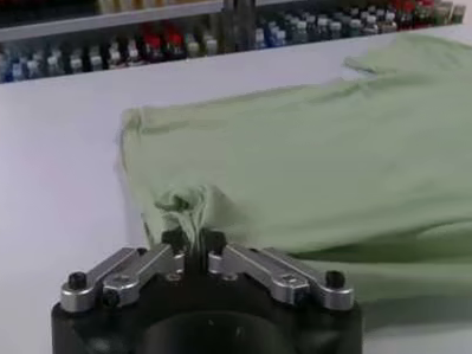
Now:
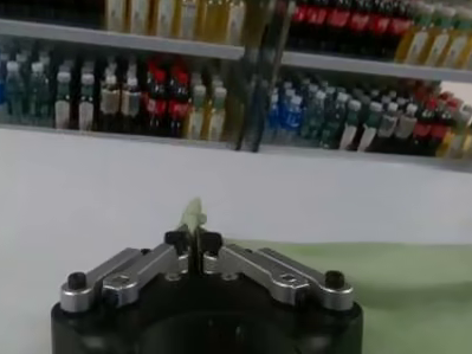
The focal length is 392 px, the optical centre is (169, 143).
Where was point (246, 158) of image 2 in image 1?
[209, 59]
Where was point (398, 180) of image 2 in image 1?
[321, 49]
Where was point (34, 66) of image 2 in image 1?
[50, 60]
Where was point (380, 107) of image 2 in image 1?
[359, 22]
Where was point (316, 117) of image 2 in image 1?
hidden
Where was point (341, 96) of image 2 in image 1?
[320, 21]
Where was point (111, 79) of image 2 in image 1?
[116, 56]
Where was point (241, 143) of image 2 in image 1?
hidden
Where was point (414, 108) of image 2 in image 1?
[392, 15]
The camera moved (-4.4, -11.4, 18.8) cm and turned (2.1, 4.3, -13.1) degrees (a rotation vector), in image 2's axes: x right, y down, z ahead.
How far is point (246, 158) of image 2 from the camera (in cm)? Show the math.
In image 1: (209, 59)
Lens distortion: small
Corrected for the turn = (209, 59) rotated by (-2.1, -4.3, 13.1) degrees = (196, 82)
Parallax in y = 82 - 158 = -76 px
Pixels from centre = 82 - 143 = -61 px
Depth = (focal length * move down - pixels from centre * move ahead) / parallax = (392 * (-11.4) - (-61) * 18.8) / (-76) = (-4468.8 - (-1146.8)) / (-76) = -3322 / (-76) = 43.7 cm
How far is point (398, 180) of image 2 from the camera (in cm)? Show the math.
In image 1: (321, 49)
Lens distortion: small
Corrected for the turn = (321, 49) rotated by (-2.1, -4.3, 13.1) degrees = (302, 99)
Parallax in x = 302 - 398 = -96 px
Pixels from centre = 302 - 169 = 133 px
Depth = (focal length * move right - pixels from centre * move ahead) / parallax = (392 * (-4.4) - 133 * 18.8) / (-96) = (-1724.8 - 2500.4) / (-96) = -4225.2 / (-96) = 44.0 cm
